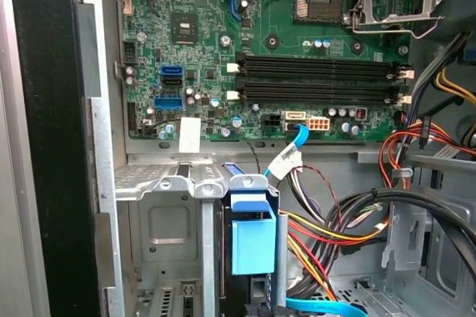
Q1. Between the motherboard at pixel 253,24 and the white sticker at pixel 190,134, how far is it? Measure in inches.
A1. 4.6 in

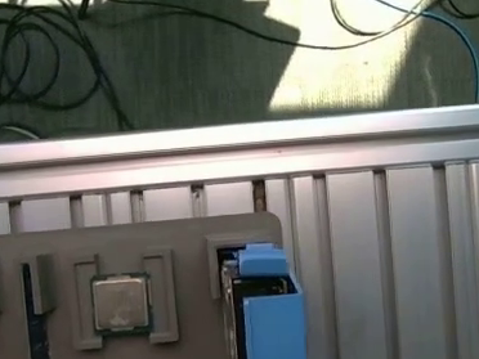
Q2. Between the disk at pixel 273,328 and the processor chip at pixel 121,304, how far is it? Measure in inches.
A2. 6.3 in

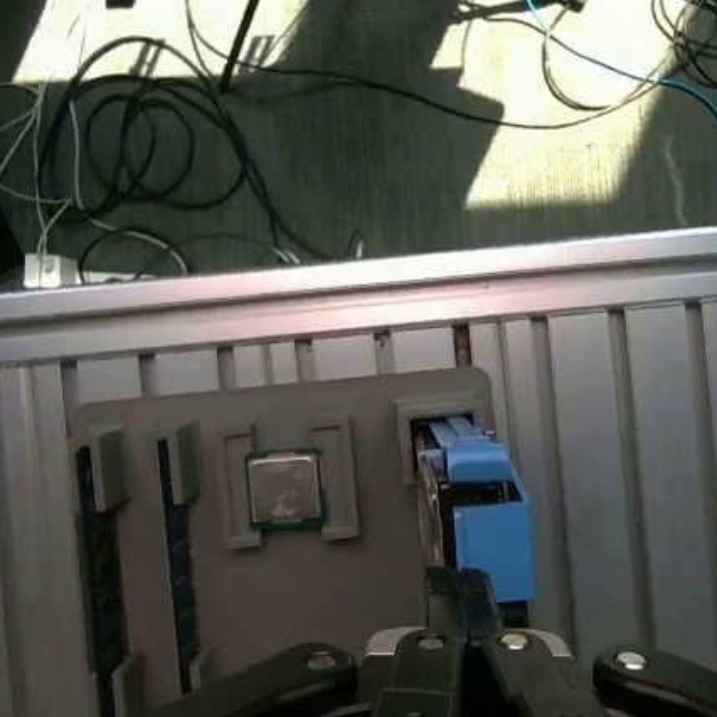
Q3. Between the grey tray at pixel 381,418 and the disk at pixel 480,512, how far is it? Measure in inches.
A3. 6.0 in

